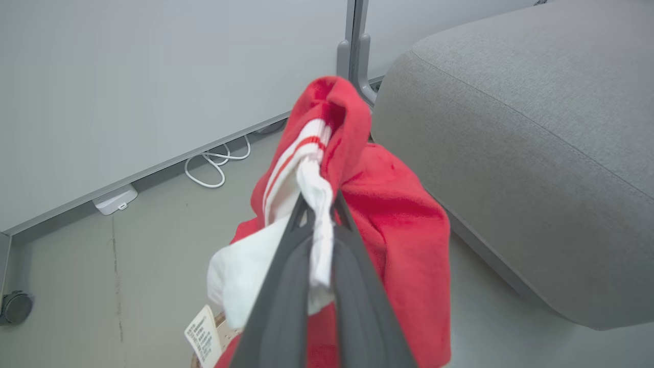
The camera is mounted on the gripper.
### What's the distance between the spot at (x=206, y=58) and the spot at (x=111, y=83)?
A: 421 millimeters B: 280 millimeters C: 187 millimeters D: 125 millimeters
C

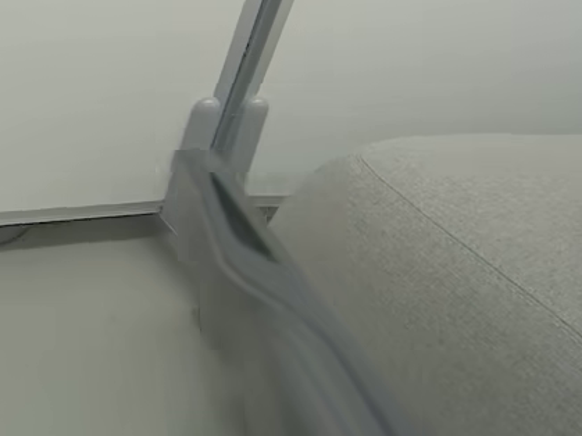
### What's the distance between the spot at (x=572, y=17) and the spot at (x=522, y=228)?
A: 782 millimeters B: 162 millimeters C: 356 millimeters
A

